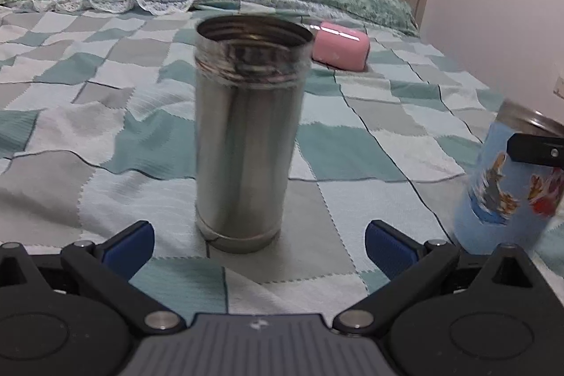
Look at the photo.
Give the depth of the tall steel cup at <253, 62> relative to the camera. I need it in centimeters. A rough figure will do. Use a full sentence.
Relative to the camera, the tall steel cup at <253, 62> sits at a depth of 15 cm.
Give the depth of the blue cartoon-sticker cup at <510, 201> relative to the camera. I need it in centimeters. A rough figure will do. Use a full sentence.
Relative to the camera, the blue cartoon-sticker cup at <510, 201> sits at a depth of 18 cm.
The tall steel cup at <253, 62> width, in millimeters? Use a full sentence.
The estimated width of the tall steel cup at <253, 62> is 55 mm.
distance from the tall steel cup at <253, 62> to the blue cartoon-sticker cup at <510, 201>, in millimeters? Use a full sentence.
The blue cartoon-sticker cup at <510, 201> lies at a distance from the tall steel cup at <253, 62> of about 192 mm.
